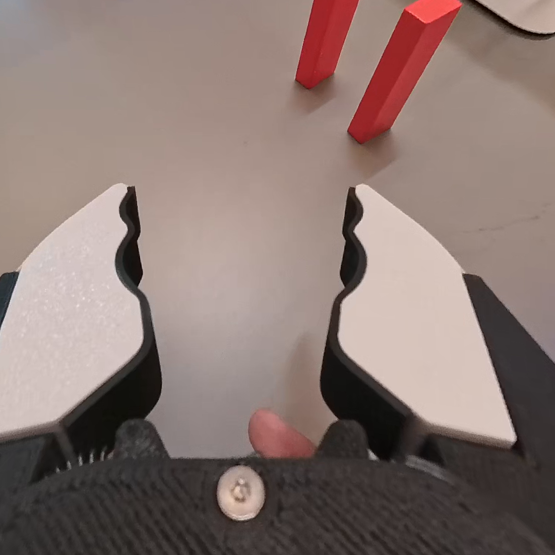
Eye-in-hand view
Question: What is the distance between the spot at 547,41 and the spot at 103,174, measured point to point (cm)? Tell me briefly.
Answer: The spot at 103,174 lies at a distance from the spot at 547,41 of about 37.3 centimetres.

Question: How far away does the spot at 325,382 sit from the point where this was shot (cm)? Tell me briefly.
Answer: The camera sees the spot at 325,382 at a depth of 8.4 centimetres.

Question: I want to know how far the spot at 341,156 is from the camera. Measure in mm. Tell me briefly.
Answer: The spot at 341,156 is at a depth of 257 millimetres.

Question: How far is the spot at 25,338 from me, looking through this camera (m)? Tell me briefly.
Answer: From the viewpoint of this photo, the spot at 25,338 is 0.073 metres away.

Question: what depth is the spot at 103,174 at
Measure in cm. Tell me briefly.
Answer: From the lens, the spot at 103,174 is about 22.6 centimetres away.

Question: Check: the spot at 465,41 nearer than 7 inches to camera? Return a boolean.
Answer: false

